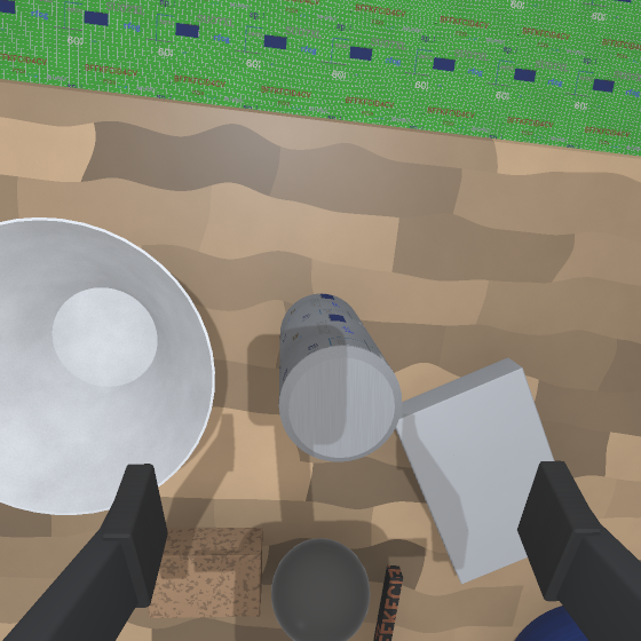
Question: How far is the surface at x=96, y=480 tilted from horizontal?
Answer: approx. 61 deg

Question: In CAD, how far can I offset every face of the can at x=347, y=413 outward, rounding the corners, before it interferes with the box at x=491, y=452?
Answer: approx. 4.6 centimetres

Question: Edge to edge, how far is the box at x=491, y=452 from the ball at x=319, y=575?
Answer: approx. 5.7 centimetres

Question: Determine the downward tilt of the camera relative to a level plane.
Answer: approx. 77 deg

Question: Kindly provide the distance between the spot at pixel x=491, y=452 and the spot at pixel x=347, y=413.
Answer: approx. 17.4 centimetres

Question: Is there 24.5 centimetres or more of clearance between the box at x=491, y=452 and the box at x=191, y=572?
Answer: no

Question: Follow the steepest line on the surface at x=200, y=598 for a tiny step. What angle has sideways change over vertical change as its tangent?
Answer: approx. 90 deg

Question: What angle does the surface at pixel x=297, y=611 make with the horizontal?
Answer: approx. 35 deg

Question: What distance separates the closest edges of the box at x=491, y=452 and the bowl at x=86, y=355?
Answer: approx. 12.8 centimetres

